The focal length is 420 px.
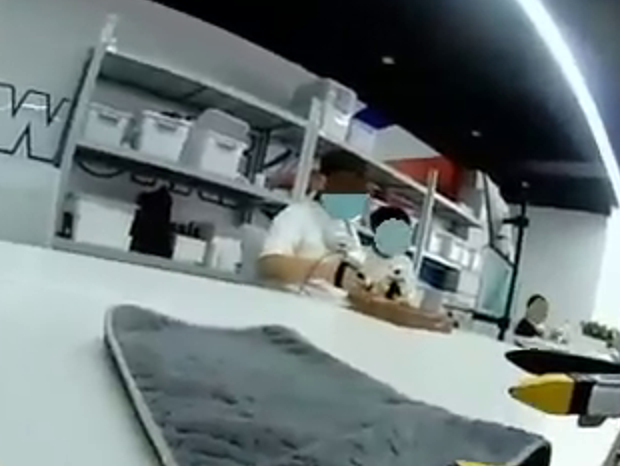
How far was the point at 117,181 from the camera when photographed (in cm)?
269.9

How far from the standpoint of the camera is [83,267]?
0.810 m

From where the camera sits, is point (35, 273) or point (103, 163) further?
point (103, 163)

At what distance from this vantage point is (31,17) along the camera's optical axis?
2.165m

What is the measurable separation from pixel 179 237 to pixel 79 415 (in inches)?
104.51

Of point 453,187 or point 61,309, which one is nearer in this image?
point 61,309

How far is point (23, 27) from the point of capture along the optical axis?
2.142 meters

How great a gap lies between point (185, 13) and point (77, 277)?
295.7cm

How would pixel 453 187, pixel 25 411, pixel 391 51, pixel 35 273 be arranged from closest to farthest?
pixel 25 411 < pixel 35 273 < pixel 391 51 < pixel 453 187

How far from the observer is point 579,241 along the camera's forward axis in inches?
193.25

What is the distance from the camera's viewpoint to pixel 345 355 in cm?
60.0

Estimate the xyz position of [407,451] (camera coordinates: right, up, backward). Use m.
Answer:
(0.059, -0.117, -0.211)

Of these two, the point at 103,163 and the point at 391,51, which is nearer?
the point at 103,163

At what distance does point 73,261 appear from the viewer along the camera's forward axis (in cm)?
88.4

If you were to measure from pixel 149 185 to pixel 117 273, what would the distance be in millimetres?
2150

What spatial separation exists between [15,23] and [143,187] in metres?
1.543

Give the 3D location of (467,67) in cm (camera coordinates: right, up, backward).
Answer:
(142.7, 145.6, -336.2)

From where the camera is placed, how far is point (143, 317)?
36.2 cm

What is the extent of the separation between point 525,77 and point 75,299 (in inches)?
153.23

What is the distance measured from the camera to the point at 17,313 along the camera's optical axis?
0.341 metres

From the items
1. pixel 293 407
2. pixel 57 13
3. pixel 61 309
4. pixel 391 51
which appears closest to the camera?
pixel 293 407

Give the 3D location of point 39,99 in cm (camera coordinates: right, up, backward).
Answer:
(-171.5, 95.4, -229.4)

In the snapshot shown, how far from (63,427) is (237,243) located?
2.836 meters
